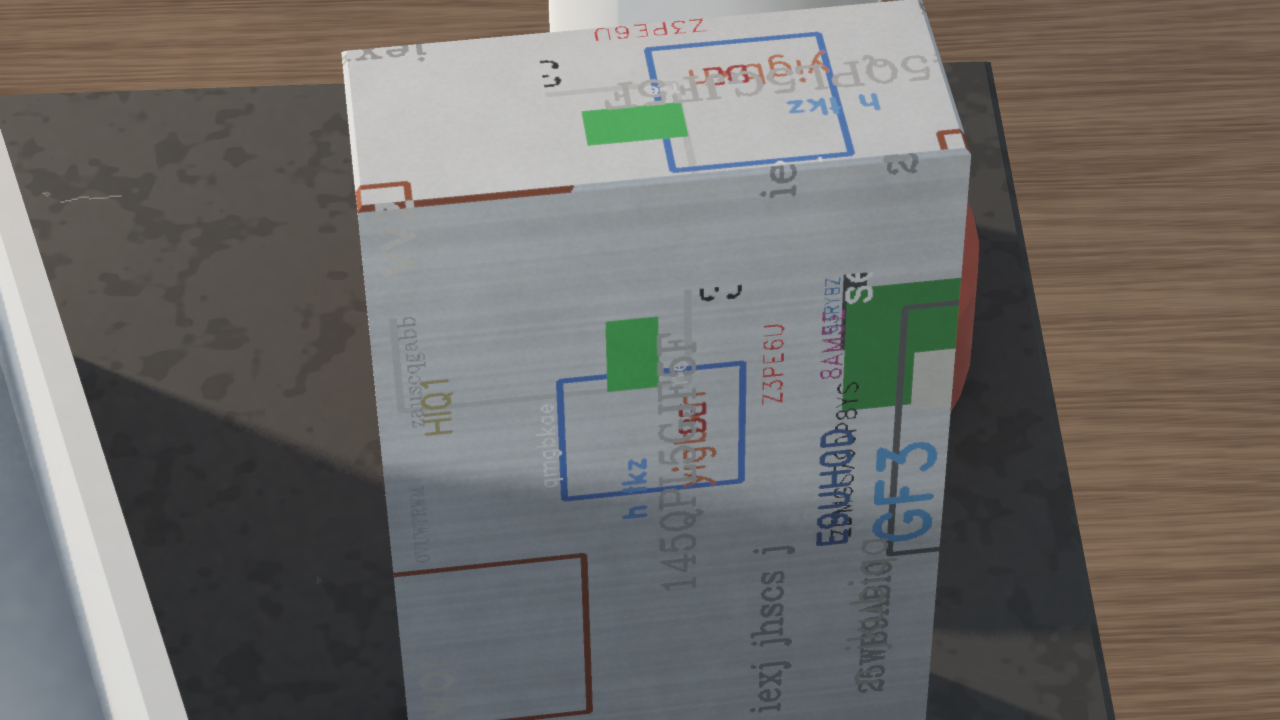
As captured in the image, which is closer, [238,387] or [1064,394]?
[238,387]

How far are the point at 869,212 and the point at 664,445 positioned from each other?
0.058 meters

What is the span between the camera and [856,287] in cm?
50.6

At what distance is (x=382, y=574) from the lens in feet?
2.128

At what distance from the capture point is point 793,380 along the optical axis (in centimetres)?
51.9

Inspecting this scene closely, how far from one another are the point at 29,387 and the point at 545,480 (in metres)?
0.112

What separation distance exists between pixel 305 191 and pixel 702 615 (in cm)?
21.7

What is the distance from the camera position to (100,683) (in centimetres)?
59.8

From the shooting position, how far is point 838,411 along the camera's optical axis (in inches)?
20.67

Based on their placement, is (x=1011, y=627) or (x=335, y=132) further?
(x=335, y=132)

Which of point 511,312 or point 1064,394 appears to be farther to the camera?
point 1064,394

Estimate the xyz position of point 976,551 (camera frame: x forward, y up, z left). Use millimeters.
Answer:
(651, -40, -70)

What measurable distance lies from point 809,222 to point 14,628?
0.726 ft

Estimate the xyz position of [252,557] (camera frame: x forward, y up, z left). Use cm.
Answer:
(65.3, -4.1, 8.0)

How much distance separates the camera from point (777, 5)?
0.591 metres

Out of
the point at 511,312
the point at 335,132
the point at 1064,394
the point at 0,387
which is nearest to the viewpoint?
the point at 511,312

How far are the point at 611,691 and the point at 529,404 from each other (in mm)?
76

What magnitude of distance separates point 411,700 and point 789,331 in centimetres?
10.6

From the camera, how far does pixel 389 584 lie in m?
0.647

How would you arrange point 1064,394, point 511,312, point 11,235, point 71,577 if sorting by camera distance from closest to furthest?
point 511,312, point 11,235, point 71,577, point 1064,394

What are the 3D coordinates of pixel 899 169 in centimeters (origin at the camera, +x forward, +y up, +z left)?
(48.9, 3.0, -4.0)

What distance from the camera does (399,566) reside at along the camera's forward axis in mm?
537

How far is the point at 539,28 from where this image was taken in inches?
78.45
